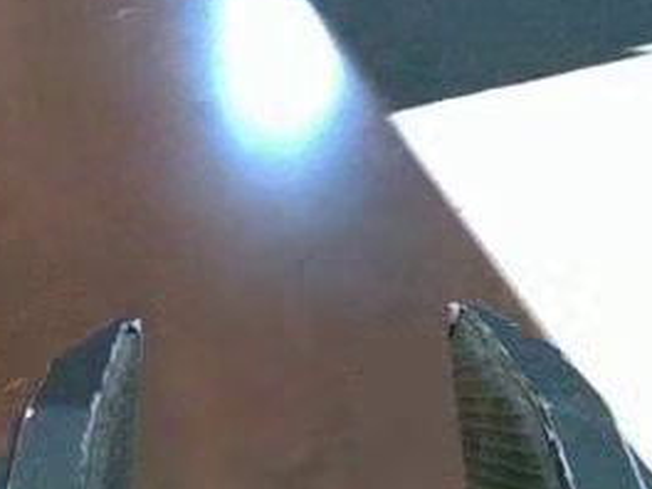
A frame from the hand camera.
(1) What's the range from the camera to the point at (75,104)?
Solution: I'd say 28.8 cm.
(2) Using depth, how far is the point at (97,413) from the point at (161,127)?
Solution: About 20.4 cm, straight-line.
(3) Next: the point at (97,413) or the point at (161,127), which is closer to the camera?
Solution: It's the point at (97,413).
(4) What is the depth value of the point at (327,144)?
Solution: Depth: 27.9 cm.
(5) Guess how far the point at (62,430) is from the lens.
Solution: It's 8.2 cm away.
